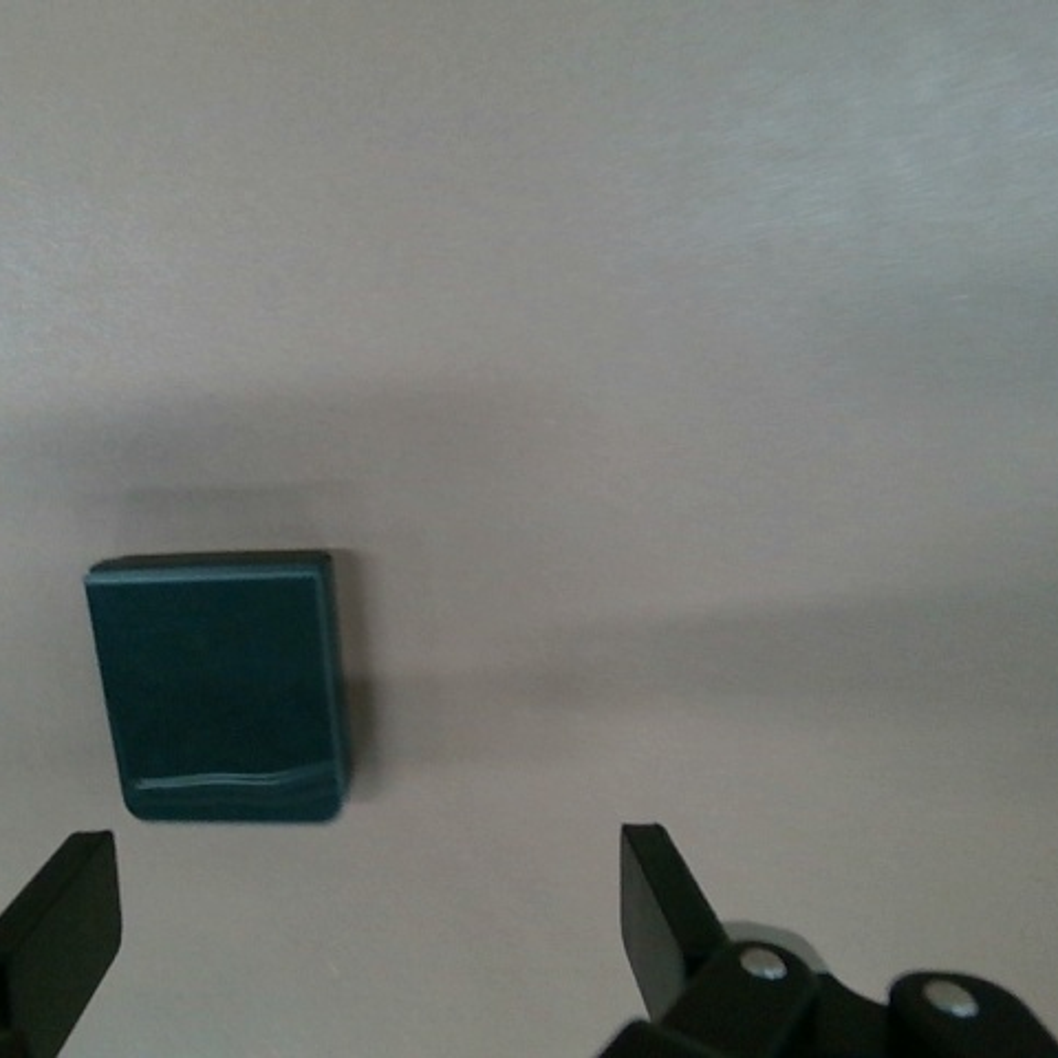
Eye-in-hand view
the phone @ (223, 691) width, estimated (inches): 2.8
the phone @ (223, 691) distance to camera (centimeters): 24.3
